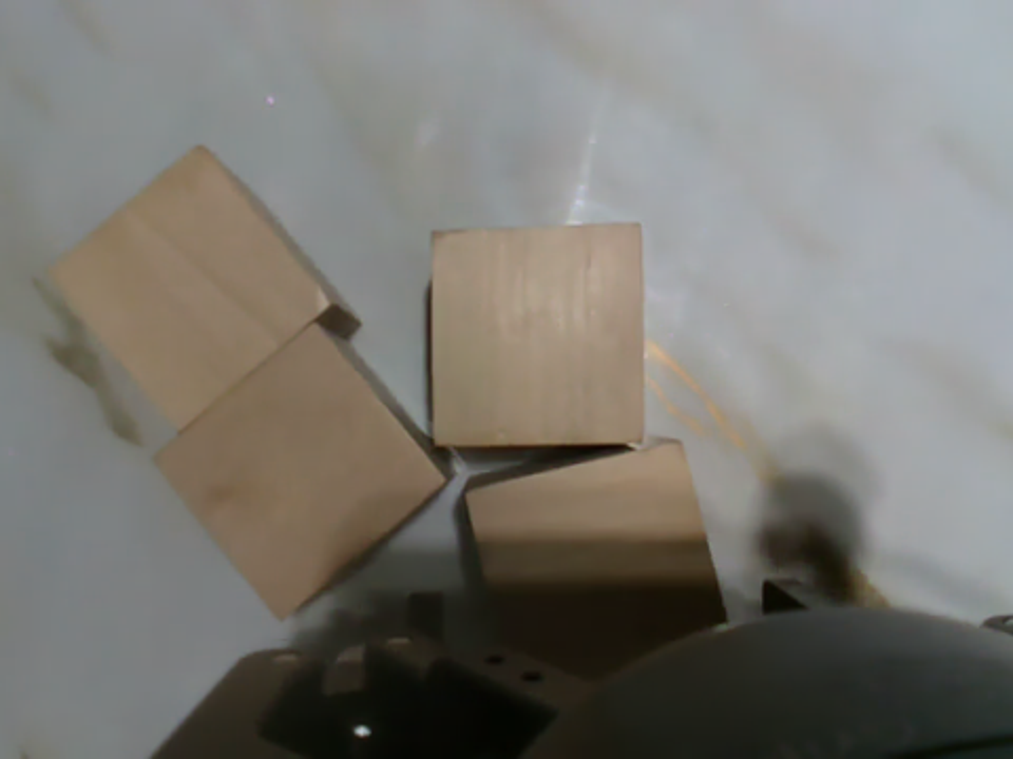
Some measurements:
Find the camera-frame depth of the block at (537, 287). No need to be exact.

Around 22 centimetres

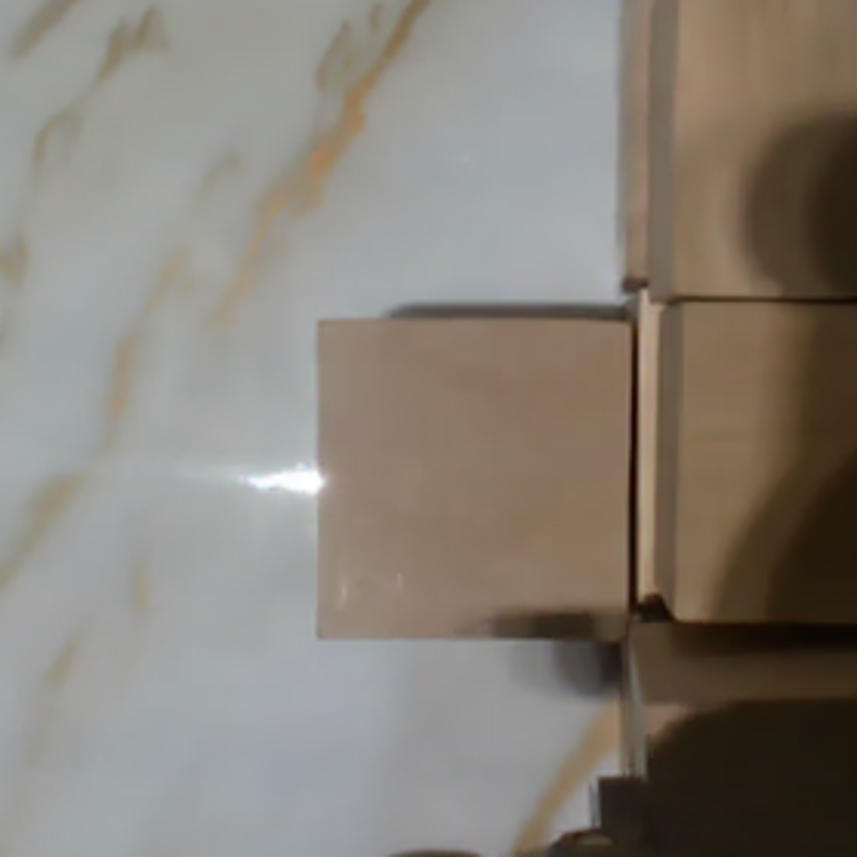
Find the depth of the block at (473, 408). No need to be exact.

Around 25 centimetres

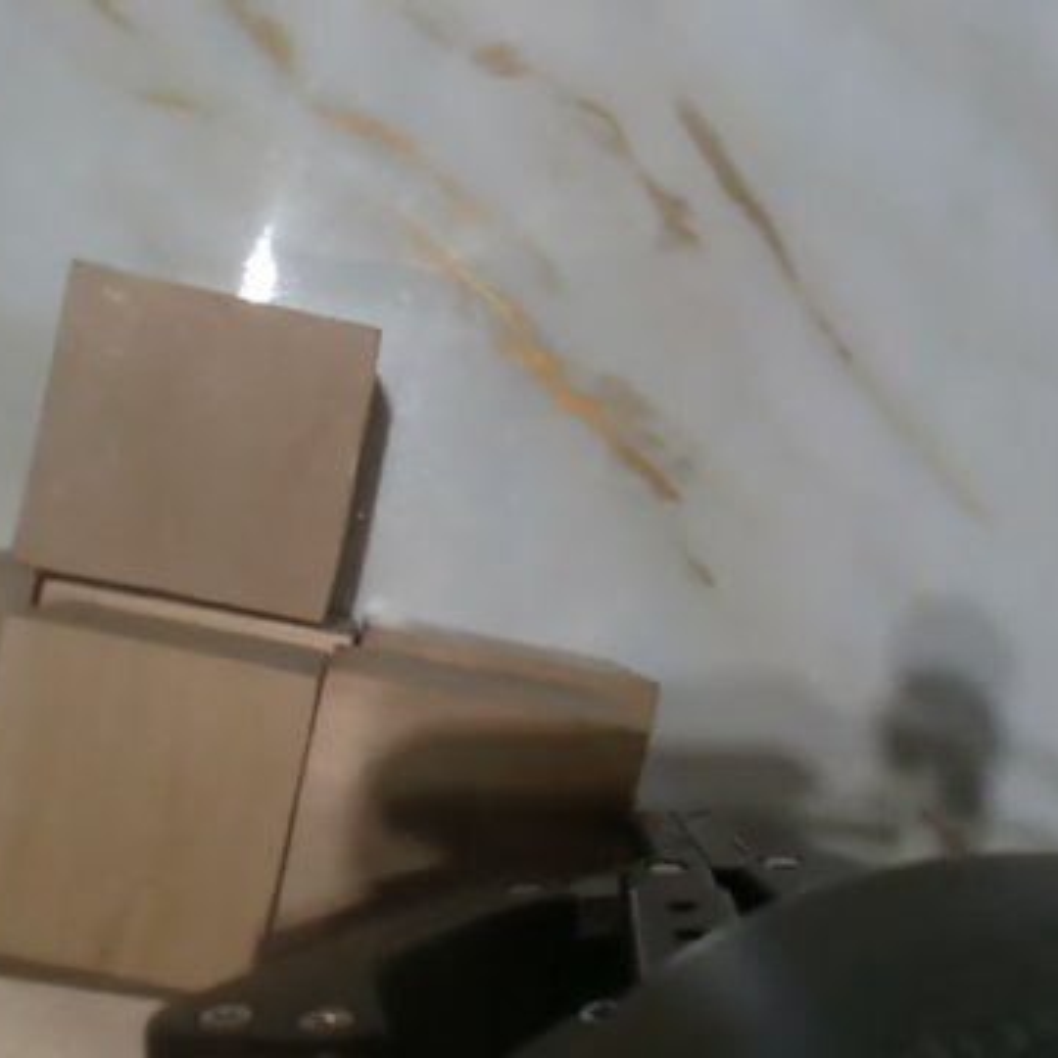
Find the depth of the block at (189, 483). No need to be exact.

Around 25 centimetres

